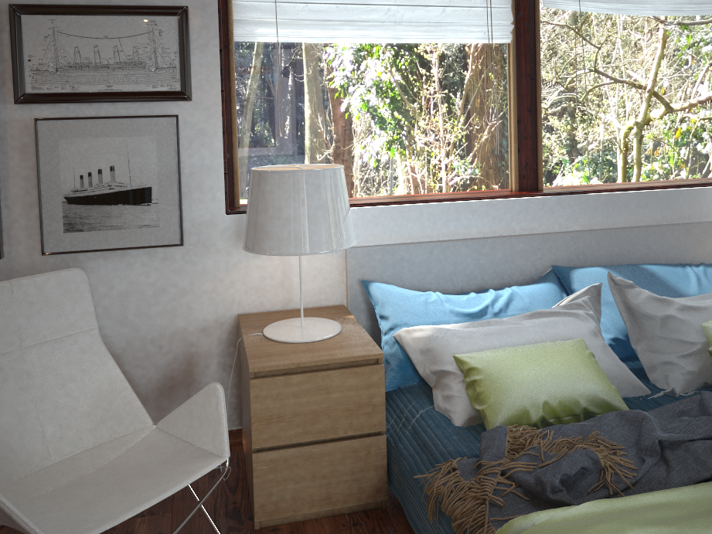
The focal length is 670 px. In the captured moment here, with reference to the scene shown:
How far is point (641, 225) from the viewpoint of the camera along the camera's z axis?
309 cm

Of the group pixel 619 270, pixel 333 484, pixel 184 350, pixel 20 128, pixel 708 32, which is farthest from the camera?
pixel 708 32

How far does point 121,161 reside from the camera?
8.17 ft

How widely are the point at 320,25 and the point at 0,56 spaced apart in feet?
3.95

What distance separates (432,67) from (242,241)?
1.11 meters

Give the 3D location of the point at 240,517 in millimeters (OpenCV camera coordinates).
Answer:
(-368, 788, 2333)

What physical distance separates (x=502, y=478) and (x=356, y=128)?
1.56 metres

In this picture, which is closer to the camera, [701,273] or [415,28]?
[415,28]

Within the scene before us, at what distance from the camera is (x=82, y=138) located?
244 cm

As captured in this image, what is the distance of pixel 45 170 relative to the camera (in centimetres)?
244

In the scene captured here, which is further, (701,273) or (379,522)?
(701,273)

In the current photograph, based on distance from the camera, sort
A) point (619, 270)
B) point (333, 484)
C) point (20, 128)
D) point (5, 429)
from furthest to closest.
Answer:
1. point (619, 270)
2. point (20, 128)
3. point (333, 484)
4. point (5, 429)

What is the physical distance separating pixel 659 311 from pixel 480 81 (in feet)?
3.92

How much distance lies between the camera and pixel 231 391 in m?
2.80

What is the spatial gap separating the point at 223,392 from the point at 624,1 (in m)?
2.43

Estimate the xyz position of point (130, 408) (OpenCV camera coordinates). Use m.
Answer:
(-0.72, 0.44, 2.26)

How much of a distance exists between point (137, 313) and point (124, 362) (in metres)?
0.19

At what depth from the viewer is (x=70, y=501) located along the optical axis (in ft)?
6.20

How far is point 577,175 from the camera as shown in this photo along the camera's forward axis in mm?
3124

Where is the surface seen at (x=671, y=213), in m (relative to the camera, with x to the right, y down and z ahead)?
(1.46, -0.25, 3.12)

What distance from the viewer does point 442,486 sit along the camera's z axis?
6.24 ft

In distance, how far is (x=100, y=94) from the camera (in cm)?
243

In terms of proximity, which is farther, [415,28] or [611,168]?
[611,168]
